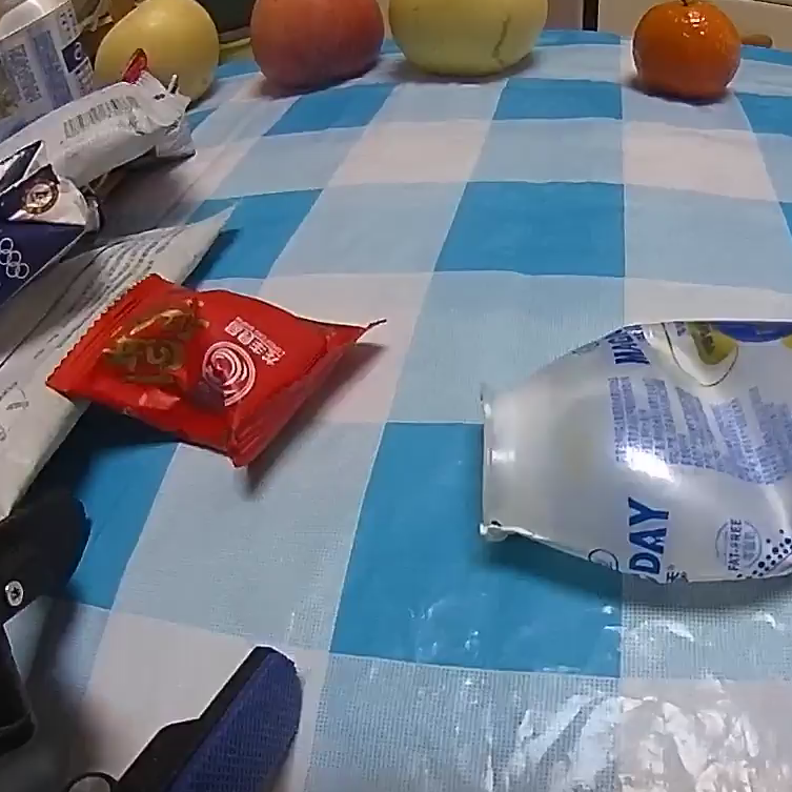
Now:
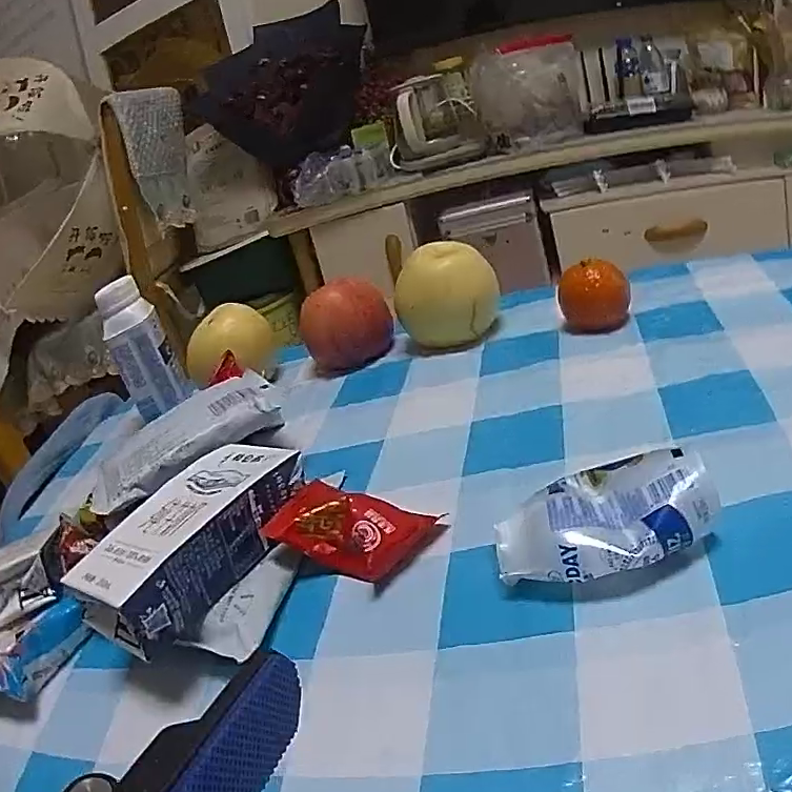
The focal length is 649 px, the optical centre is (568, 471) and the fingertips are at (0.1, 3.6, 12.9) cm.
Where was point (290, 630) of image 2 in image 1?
[85, 548]
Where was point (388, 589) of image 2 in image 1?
[270, 480]
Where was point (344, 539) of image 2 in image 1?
[190, 380]
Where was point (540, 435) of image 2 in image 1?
[580, 229]
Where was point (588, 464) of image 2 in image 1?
[685, 307]
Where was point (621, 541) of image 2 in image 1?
[760, 516]
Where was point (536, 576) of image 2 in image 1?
[560, 546]
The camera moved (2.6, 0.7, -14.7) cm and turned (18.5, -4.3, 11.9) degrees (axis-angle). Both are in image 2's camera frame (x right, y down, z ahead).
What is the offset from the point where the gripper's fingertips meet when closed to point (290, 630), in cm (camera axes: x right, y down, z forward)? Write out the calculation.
Match in image 1: (85, 548)
Lens distortion: large, but it mostly cancels out here
Corrected for the turn = (85, 548) rotated by (-18.5, 4.3, -11.9) degrees = (154, 870)
Disparity in y = 870 - 630 = 240 px
Pixels from centre = 870 - 471 = 399 px
Depth = (focal length * move down - pixels from centre * move ahead) / disparity = (649 * 0.7 - 399 * (-14.7)) / 240 = (454.3 - (-5865.3)) / 240 = 6319.6 / 240 = 26.3 cm
Right of the camera ≈ -12.3 cm
Down from the camera ≈ 7.1 cm
From the fingertips = (right, down, depth) - fingertips = (-12.3, 7.1, 26.3) - (0.1, 3.6, 12.9) = (-12.4, 3.5, 13.4) cm
Is that point where the fingertips would close? no
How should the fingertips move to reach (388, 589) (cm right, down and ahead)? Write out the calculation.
Match in image 1: (270, 480)
Lens distortion: large, but it mostly cancels out here
Corrected for the turn = (270, 480) rotated by (-18.5, 4.3, -11.9) degrees = (339, 754)
Disparity in y = 754 - 589 = 165 px
Pixels from centre = 754 - 471 = 283 px
Depth = (focal length * move down - pixels from centre * move ahead) / disparity = (649 * 0.7 - 283 * (-14.7)) / 165 = (454.3 - (-4160.1)) / 165 = 4614.4 / 165 = 28.0 cm
Right of the camera ≈ -8.1 cm
Down from the camera ≈ 5.3 cm
From the fingertips = (right, down, depth) - fingertips = (-8.1, 5.3, 28.0) - (0.1, 3.6, 12.9) = (-8.2, 1.7, 15.1) cm
Is that point where the fingertips would close? no
